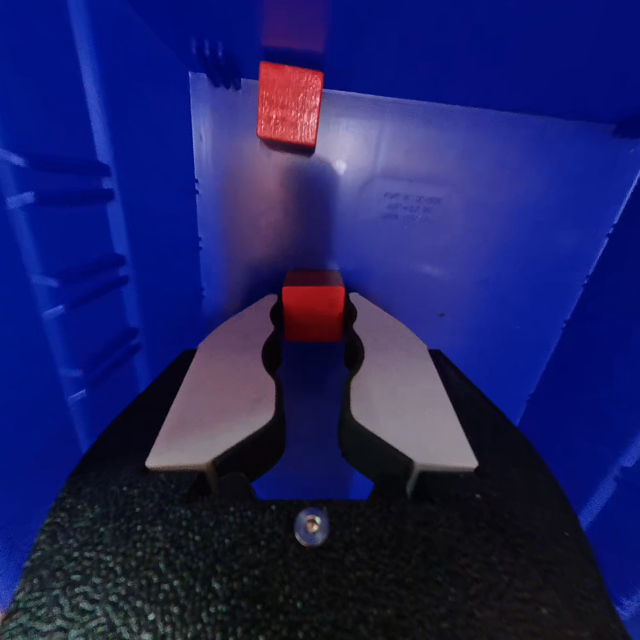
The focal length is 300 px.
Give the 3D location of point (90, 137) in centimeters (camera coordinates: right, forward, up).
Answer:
(-5.5, 7.1, 4.4)

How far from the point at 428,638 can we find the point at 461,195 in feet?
0.453

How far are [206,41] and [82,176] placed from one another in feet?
0.185

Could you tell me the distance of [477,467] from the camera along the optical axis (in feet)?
0.203

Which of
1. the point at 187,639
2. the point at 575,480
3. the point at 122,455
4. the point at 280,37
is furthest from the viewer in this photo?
the point at 575,480

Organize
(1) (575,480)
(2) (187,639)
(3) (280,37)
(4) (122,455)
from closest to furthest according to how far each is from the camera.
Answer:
(2) (187,639) < (4) (122,455) < (3) (280,37) < (1) (575,480)

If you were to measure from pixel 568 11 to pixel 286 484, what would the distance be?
23.2 cm

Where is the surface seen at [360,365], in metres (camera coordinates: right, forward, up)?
(0.012, 0.089, -0.014)

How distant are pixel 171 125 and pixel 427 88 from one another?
0.089 m

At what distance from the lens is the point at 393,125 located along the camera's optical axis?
0.388ft

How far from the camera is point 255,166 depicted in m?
0.122

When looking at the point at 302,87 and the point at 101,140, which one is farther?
the point at 302,87

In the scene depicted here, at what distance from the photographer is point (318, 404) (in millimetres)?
171

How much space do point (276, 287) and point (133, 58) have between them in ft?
0.289

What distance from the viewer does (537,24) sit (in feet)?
0.226

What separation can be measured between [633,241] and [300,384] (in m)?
0.162

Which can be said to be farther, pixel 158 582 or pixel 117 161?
pixel 117 161

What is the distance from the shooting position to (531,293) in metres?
0.148

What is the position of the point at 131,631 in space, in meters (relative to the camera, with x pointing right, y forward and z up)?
(-0.025, 0.038, -0.041)

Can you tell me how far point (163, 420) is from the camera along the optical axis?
2.74 inches

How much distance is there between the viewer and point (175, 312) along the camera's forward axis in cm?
11.9

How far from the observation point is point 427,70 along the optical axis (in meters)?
0.093

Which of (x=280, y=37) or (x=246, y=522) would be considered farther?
(x=280, y=37)
